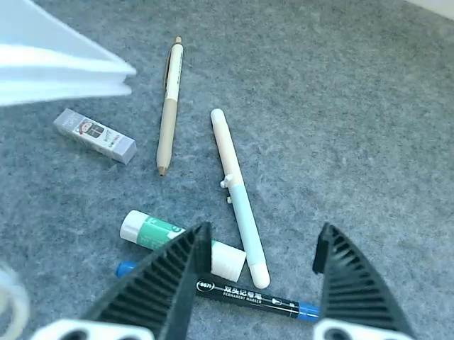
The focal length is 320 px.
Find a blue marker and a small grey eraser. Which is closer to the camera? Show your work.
Blue marker: pixel (210, 288), depth ≈ 19.6 cm
Small grey eraser: pixel (87, 131), depth ≈ 23.2 cm
Compare the depths: 19.6 < 23.2
Answer: blue marker
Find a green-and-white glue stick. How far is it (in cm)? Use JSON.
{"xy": [142, 229], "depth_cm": 20.1}
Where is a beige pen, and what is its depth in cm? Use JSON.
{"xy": [175, 56], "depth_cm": 28.9}
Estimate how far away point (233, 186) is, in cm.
23.1
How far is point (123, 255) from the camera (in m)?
0.209
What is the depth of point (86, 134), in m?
0.231
